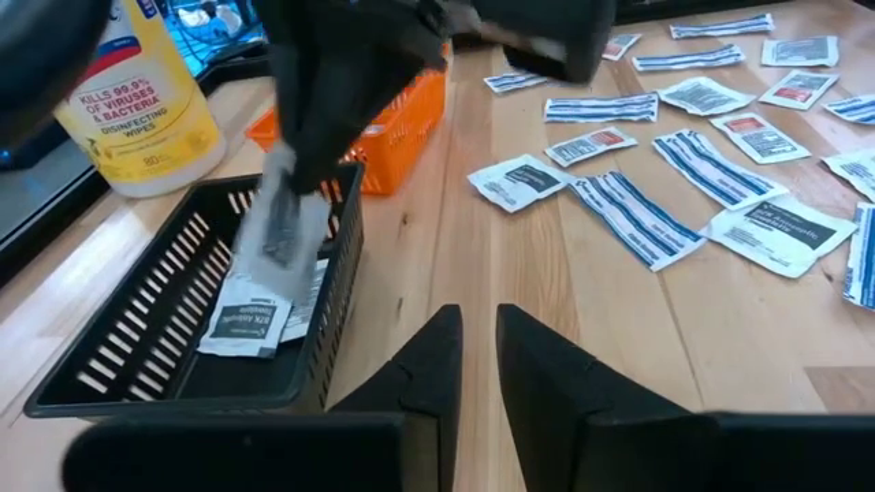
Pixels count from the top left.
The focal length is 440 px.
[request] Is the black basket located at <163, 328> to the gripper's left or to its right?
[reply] That's left.
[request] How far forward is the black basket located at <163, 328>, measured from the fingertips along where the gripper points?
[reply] 10.5 centimetres from the fingertips.
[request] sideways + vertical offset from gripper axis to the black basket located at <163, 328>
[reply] You'd move 15.5 centimetres left and 6.2 centimetres down.
